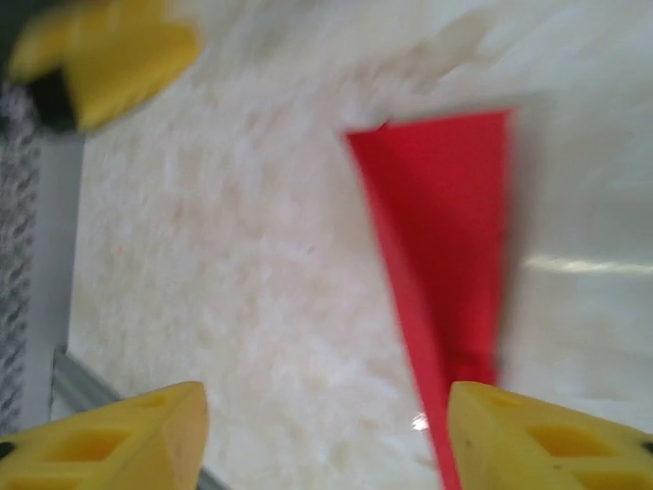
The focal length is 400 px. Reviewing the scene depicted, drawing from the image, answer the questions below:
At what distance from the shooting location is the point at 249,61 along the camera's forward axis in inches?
11.35

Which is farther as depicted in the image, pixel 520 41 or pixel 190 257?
pixel 190 257

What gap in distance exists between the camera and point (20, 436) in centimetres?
6.6

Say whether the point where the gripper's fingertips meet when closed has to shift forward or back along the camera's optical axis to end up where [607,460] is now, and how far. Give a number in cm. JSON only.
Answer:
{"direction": "back", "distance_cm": 3.5}

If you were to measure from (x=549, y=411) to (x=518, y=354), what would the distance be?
0.309 ft

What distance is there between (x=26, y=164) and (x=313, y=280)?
48.8 centimetres

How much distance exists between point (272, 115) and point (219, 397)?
202 mm

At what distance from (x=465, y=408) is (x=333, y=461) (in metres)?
0.161

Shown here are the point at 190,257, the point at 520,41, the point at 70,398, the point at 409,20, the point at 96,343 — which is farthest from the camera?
the point at 70,398

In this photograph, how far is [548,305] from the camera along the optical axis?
0.153 meters

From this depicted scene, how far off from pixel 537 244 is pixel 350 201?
97 mm

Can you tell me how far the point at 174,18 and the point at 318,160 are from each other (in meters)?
0.103

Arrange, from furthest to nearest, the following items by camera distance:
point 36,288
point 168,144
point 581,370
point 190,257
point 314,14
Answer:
point 36,288
point 168,144
point 190,257
point 314,14
point 581,370

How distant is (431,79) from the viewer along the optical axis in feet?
0.629

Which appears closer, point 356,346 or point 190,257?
point 356,346

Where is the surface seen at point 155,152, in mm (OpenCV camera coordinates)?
(-163, -92, 379)

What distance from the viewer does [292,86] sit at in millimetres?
256

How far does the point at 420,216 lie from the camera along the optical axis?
18.4 centimetres

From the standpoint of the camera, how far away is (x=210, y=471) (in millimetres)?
294

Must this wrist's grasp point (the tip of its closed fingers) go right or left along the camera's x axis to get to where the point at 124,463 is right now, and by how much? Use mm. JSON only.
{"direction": "left", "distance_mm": 30}

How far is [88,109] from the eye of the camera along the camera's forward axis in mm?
155

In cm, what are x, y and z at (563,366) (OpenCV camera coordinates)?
(8.9, 4.4, 14.9)

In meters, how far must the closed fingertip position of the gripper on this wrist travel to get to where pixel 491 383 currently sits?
0.101

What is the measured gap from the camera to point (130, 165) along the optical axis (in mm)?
417

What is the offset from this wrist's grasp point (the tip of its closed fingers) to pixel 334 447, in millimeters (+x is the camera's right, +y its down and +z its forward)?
(3, 73, 125)

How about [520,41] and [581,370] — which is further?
[520,41]

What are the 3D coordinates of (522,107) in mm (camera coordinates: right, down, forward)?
(81, -58, 164)
